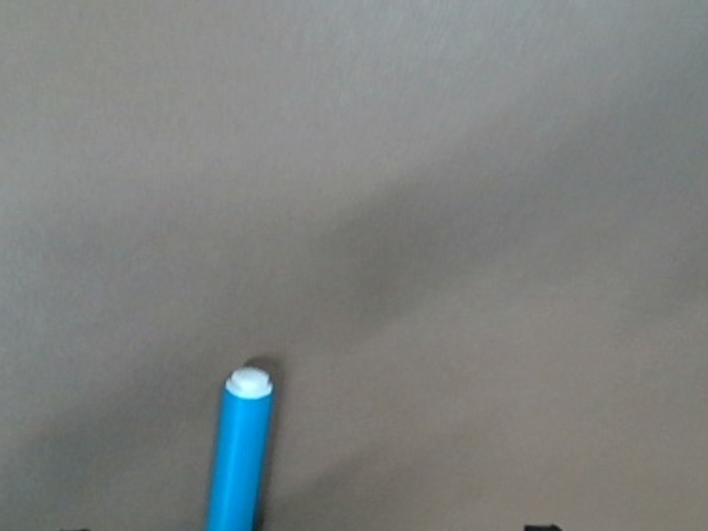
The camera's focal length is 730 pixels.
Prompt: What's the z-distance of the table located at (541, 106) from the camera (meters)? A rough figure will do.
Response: 0.23 m

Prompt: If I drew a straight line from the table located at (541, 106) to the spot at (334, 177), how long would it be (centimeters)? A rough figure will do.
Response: 7 cm

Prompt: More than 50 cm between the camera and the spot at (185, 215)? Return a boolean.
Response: false

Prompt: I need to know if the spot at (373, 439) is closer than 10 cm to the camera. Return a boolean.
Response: false

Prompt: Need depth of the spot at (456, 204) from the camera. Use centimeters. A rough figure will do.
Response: 24 cm

